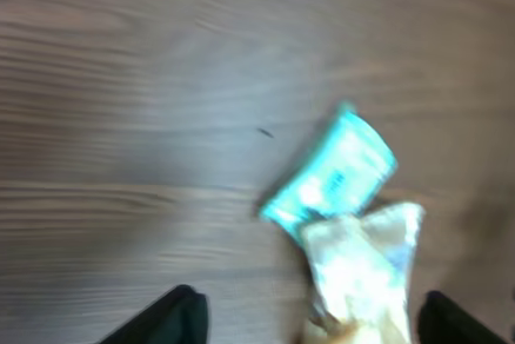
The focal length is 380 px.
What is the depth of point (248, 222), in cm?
32.5
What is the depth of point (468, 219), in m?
0.425
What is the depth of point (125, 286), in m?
0.291
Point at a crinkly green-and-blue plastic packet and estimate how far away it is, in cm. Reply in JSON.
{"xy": [348, 166], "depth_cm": 33.2}
